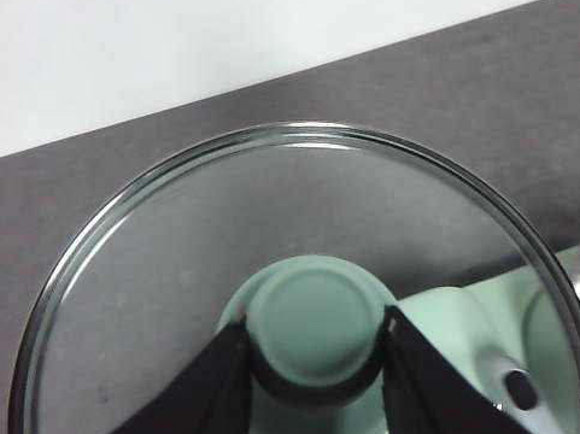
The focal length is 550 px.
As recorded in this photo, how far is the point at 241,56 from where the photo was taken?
1.912ft

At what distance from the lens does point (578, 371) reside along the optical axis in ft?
0.488

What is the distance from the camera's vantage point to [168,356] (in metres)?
0.414

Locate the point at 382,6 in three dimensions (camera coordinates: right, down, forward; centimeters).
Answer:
(10.1, -23.0, 58.6)

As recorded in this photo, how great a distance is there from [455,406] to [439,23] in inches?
24.91

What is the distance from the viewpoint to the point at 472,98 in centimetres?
58.9

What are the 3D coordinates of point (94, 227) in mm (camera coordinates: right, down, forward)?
(-58, 3, 167)

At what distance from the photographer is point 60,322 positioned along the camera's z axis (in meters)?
0.161

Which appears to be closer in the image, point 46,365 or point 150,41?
point 46,365

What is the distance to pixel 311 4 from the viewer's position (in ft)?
1.811

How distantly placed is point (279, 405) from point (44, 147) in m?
0.559

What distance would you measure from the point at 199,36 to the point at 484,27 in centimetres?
33.8

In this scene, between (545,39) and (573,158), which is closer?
(573,158)

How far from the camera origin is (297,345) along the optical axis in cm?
11.0

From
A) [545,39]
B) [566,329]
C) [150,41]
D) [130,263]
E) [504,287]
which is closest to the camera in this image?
[566,329]

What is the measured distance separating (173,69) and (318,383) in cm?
51.5

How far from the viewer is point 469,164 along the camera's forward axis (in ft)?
1.807
